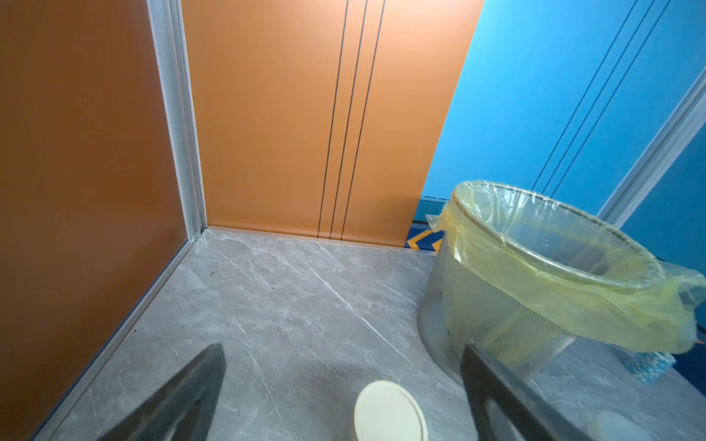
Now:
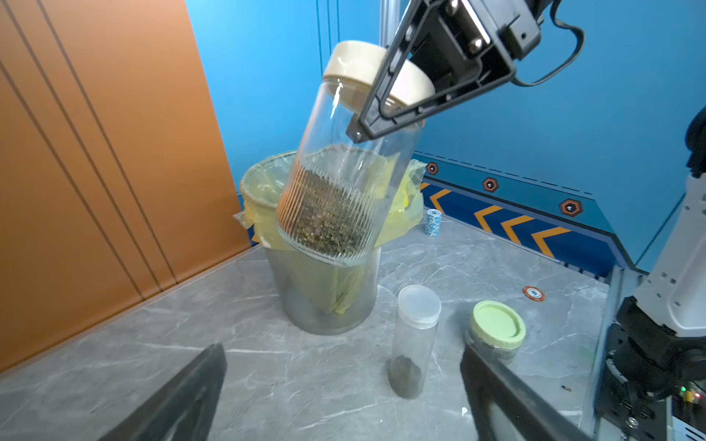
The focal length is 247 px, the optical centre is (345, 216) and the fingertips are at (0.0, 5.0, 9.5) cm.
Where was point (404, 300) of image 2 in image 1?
[606, 428]
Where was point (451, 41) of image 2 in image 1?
out of view
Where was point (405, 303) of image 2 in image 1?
[606, 432]
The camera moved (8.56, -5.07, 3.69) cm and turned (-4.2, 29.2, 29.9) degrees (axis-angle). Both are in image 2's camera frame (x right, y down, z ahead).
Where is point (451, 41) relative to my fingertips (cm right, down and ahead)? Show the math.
In image 1: out of view, so can't triangulate
Depth ≈ 13.5 cm
Right of the camera ≈ 5.8 cm
Down from the camera ≈ -9.0 cm
Offset = (right, down, depth) - fingertips = (5.8, -9.0, 13.5) - (0.0, 5.0, 9.5) = (5.8, -14.0, 4.0) cm
Between the fingers? no
